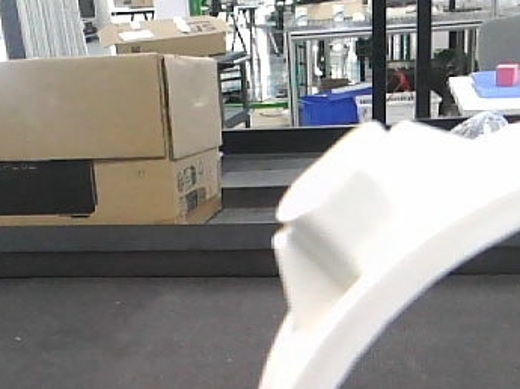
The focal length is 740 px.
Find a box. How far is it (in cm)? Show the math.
Position in the image: (18, 140)
Edge pixels: (26, 61), (28, 223)
Span in the image = sqrt((28 - 26)**2 + (223 - 61)**2) = 162 px
Physical span ~ 21.4 cm
Depth = focal length * physical span / span in the image = 740 * 21.4 / 162 = 97.8 cm
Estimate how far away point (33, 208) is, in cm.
100.6
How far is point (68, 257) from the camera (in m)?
1.004
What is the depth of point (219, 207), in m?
1.178
